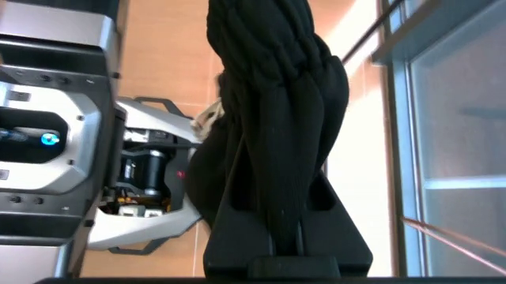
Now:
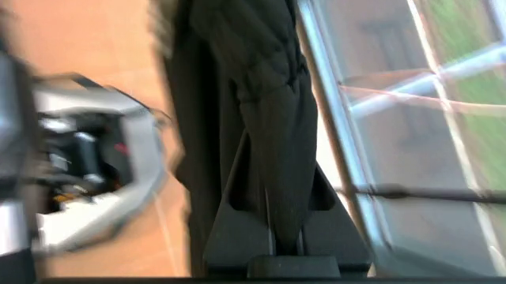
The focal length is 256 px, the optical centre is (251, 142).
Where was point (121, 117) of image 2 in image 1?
[190, 146]
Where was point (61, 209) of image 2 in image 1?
[119, 213]
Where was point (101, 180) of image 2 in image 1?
[156, 196]
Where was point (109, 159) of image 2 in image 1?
[169, 182]
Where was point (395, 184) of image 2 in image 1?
out of view
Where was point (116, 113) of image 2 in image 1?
[187, 142]
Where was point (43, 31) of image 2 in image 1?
[157, 55]
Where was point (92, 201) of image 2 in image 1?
[144, 214]
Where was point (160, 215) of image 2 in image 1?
[195, 243]
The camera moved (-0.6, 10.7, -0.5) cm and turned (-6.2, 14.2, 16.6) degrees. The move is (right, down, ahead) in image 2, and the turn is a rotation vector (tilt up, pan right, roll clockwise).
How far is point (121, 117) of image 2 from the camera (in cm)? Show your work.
Same point in image 1: (190, 146)
Lens distortion: small
Without the rotation = (190, 146) rotated by (6.2, -14.2, -16.6) degrees = (118, 146)
Parallax in y = 146 − 117 = 29 px
Pixels from centre = 146 − 142 = 4 px
Depth = (focal length × move down − pixels from centre × move ahead) / parallax = (256 × 10.7 − 4 × (-0.5)) / 29 = (2739.2 − (-2)) / 29 = 2741.2 / 29 = 94.5 cm
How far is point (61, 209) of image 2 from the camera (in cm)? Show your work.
Same point in image 1: (119, 213)
Lens distortion: small
Without the rotation = (119, 213) rotated by (6.2, -14.2, -16.6) degrees = (60, 242)
Parallax in y = 242 − 209 = 33 px
Pixels from centre = 242 − 142 = 100 px
Depth = (focal length × move down − pixels from centre × move ahead) / parallax = (256 × 10.7 − 100 × (-0.5)) / 33 = (2739.2 − (-50)) / 33 = 2789.2 / 33 = 84.5 cm
